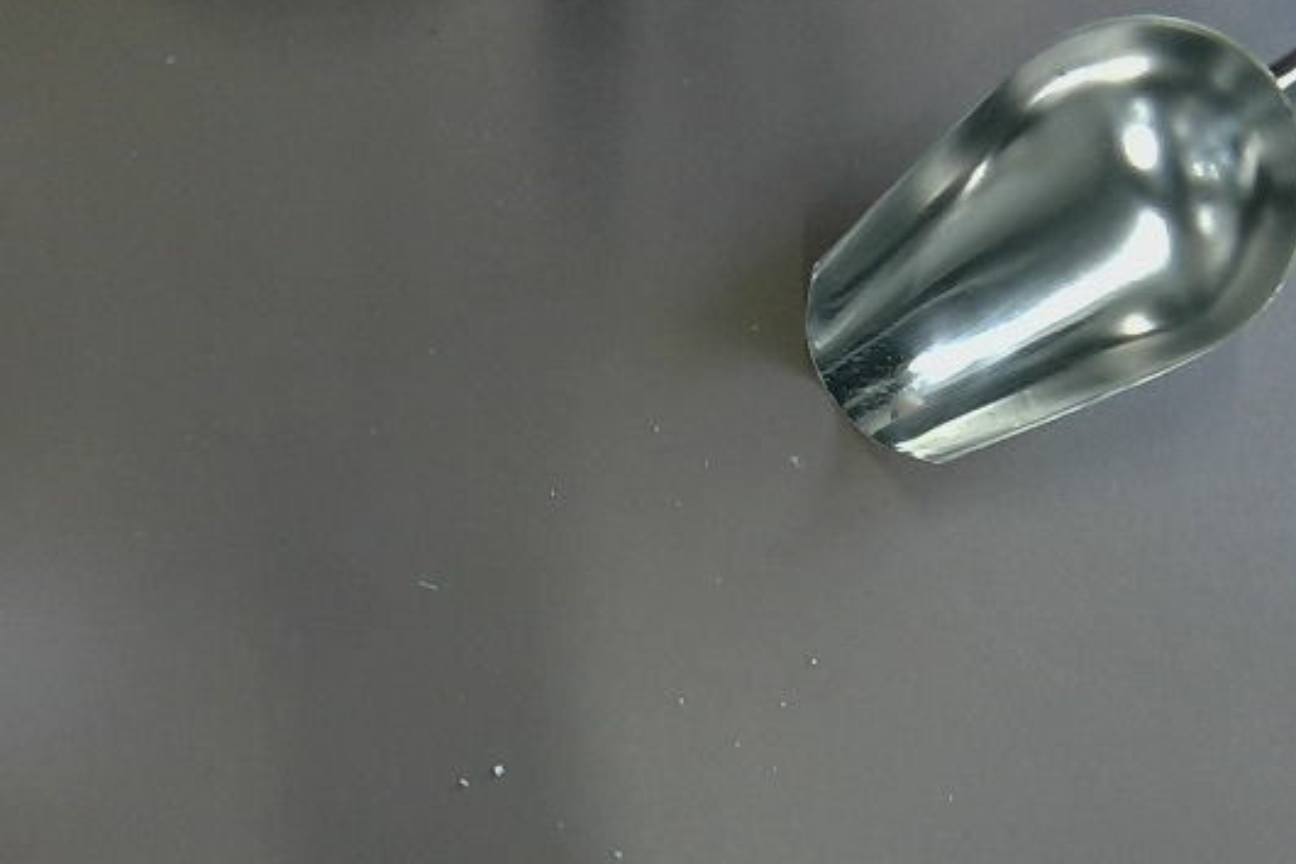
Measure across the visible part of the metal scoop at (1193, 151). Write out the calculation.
Physical span ≈ 8.8 cm
Opposite edges: (1088, 28), (1289, 263)
Span in the image = sqrt((1289 - 1088)^2 + (263 - 28)^2) = 309 px
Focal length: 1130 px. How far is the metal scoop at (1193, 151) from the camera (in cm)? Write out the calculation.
Distance = focal length * physical span / span in the image = 1130 * 8.8 / 309 = 32.2 cm
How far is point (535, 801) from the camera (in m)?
0.347
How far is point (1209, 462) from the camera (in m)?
0.359
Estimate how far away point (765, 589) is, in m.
0.350
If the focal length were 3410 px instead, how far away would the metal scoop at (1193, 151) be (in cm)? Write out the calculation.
Distance = focal length * physical span / span in the image = 3410 * 8.8 / 309 = 97.1 cm
